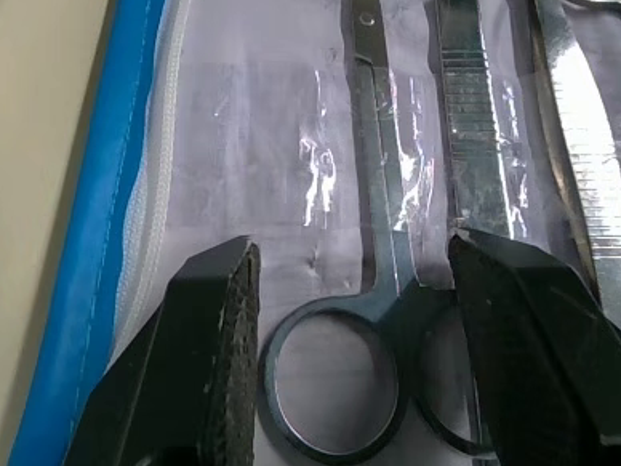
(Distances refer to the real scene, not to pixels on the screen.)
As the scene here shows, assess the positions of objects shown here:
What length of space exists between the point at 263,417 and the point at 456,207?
0.161 ft

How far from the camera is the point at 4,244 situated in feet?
0.37

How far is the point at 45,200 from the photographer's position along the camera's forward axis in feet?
0.38

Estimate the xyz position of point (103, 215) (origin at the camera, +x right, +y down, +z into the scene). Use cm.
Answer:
(-3.5, -0.3, 10.6)

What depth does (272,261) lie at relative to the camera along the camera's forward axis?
11.1 centimetres

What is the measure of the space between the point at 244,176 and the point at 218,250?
2.6 centimetres

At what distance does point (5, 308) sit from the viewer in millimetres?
109

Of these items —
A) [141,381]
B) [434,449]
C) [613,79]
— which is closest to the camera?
[141,381]

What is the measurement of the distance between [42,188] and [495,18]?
0.316 ft

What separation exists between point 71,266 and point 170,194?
0.074 feet

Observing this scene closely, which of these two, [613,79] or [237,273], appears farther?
[613,79]

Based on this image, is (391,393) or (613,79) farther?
(613,79)

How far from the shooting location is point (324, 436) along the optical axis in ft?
0.33

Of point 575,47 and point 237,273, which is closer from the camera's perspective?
point 237,273

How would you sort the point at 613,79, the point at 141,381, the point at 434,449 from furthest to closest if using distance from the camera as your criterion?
the point at 613,79 > the point at 434,449 > the point at 141,381

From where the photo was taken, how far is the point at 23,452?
0.09 metres

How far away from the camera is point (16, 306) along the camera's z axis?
10.9 cm

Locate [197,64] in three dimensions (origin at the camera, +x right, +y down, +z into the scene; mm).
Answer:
(-23, -34, 125)

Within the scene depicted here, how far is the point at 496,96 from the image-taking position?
0.395ft

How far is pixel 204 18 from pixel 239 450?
0.296ft

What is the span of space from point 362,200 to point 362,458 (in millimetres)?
43

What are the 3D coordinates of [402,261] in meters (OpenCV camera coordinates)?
(0.016, 0.005, 0.110)

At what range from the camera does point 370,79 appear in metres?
0.12
